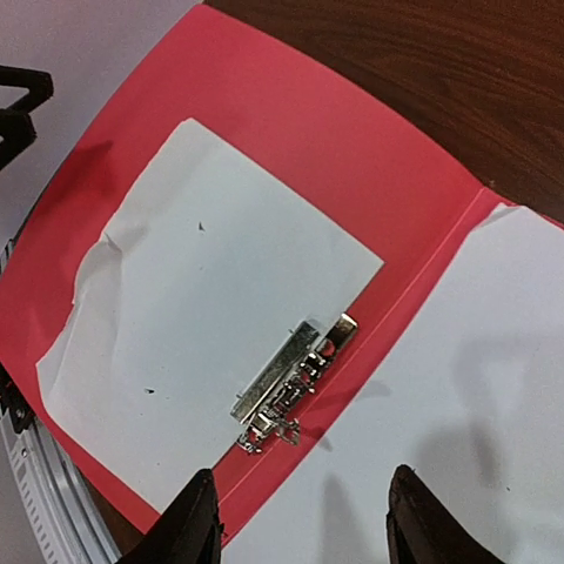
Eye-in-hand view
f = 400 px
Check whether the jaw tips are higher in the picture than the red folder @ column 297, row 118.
nope
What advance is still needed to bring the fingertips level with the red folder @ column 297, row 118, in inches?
approx. 7.1 in
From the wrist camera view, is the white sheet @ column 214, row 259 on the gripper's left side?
yep
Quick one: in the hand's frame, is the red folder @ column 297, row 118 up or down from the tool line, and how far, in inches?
up: 3.2 in
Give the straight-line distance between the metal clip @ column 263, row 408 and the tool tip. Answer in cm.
approx. 12.6 cm
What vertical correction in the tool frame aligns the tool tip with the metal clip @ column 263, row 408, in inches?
down: 2.7 in
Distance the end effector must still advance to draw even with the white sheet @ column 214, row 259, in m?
approx. 0.149 m
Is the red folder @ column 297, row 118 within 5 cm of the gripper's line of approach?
nope
